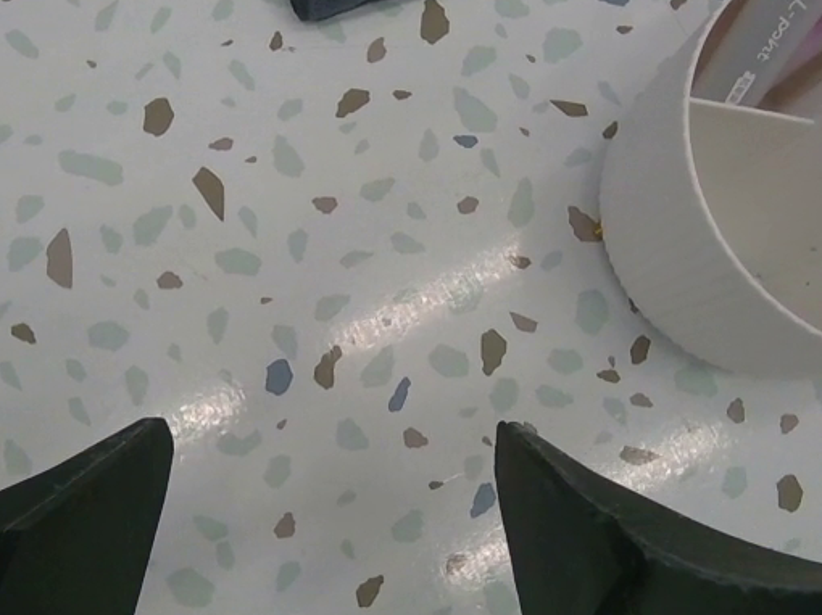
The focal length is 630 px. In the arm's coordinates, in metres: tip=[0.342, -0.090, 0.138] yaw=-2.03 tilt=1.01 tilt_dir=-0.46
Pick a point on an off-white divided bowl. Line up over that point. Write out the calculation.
Off-white divided bowl: at (735, 219)
Going straight down, the gripper lands at: (341, 433)
Gap right in the picture ≈ 0.155 m
Gap up in the picture ≈ 0.083 m
Picture right, in the arm's axes = (cos(yaw), sin(yaw)) = (cos(-2.03), sin(-2.03)) = (-0.443, -0.896)
Picture up, in the arm's axes = (-sin(yaw), cos(yaw)) = (0.896, -0.443)
Move = gap right × picture right + gap up × picture up = 0.155 × (-0.443, -0.896) + 0.083 × (0.896, -0.443) = (0.006, -0.176) m
New position = tip + move = (0.342, -0.090) + (0.006, -0.176) = (0.348, -0.266) m
Length of the move = √(0.006² + (-0.176)²) = 0.176 m
Lined up before the move (within 0.02 m)? 0.176 ≥ 0.02, so no
